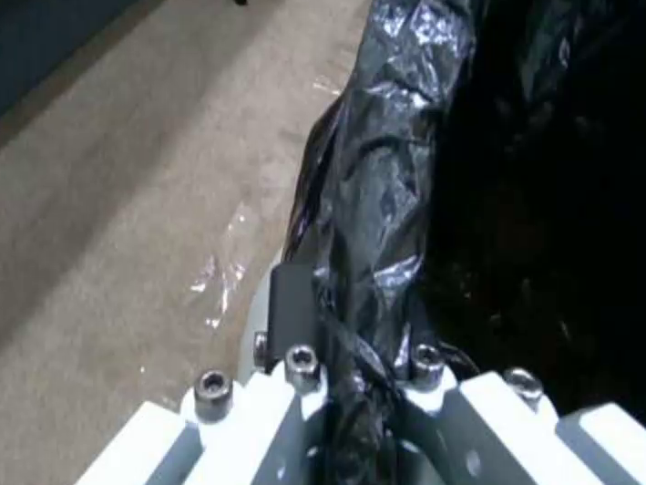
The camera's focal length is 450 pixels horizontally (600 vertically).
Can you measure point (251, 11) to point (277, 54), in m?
0.096m.
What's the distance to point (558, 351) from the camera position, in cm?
24.7cm.
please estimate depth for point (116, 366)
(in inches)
18.5in.
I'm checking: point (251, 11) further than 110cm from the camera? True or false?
False.
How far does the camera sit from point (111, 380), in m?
0.462m.
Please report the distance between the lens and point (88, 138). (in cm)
59.2cm.
